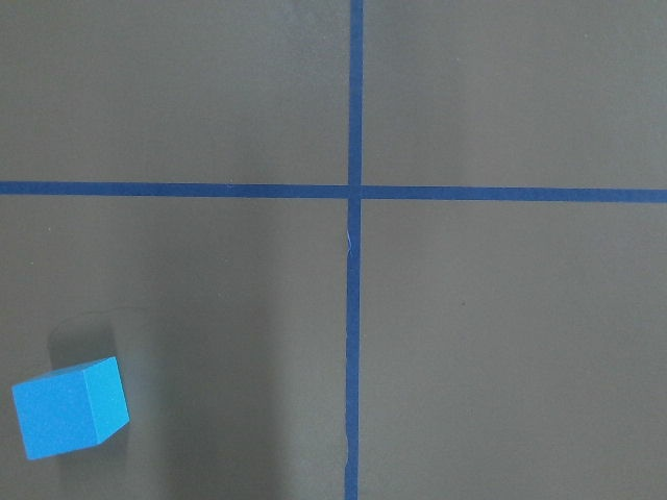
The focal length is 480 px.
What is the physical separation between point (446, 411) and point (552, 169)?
0.198 metres

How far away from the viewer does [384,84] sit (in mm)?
359

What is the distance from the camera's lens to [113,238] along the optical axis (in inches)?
14.02

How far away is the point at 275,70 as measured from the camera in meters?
0.358

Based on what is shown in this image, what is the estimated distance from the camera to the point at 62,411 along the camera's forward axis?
0.307 meters

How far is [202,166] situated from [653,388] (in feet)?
1.238

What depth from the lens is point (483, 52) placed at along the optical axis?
360 mm

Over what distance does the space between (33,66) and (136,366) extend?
236 mm

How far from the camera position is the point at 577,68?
36.1 cm

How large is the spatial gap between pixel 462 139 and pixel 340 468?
10.31 inches

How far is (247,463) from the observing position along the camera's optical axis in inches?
14.05

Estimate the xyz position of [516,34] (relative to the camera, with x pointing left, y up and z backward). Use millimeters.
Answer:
(-137, 160, -360)

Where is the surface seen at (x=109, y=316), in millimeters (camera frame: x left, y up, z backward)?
(166, -50, -356)

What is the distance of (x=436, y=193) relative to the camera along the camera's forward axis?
359 mm

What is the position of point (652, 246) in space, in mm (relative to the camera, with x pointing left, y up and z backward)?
(-240, 1, -361)

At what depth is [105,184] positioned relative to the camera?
0.356 m

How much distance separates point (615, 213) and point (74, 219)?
0.404 metres

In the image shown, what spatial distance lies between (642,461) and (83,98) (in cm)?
49.9
